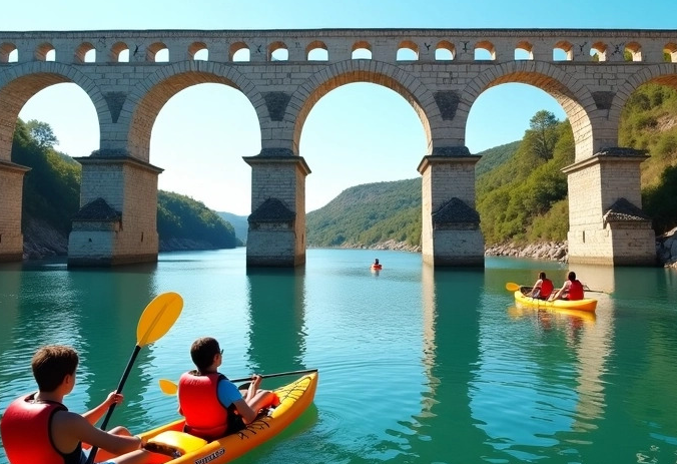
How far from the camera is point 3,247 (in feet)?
86.9

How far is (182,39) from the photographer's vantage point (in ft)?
79.6

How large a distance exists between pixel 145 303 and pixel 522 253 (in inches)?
1179

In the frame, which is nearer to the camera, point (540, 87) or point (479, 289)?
point (479, 289)

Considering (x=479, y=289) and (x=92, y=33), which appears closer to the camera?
(x=479, y=289)

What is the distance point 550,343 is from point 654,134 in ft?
104

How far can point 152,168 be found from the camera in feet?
84.5

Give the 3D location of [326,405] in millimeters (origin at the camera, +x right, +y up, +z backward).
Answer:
(-98, -1627, -5107)

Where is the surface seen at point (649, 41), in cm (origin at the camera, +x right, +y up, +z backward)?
(1392, 851, -2344)

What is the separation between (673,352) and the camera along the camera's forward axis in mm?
6858

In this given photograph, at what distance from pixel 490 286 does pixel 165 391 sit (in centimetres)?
1252

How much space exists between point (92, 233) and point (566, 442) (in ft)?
72.5

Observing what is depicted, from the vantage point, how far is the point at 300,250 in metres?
26.1

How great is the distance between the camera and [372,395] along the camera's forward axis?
5.32 m

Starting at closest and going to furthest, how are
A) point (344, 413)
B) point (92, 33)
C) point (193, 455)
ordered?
point (193, 455) → point (344, 413) → point (92, 33)

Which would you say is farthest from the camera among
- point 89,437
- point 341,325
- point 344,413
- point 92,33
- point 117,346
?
point 92,33

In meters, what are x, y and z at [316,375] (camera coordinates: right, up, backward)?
(-0.20, -1.40, -5.31)

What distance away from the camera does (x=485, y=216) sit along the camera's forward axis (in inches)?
2008

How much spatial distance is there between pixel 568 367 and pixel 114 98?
2289cm

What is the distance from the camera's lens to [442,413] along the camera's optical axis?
4733 mm

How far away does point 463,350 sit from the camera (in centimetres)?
720

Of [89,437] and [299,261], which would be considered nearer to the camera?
[89,437]

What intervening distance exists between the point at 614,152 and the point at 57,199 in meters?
43.6
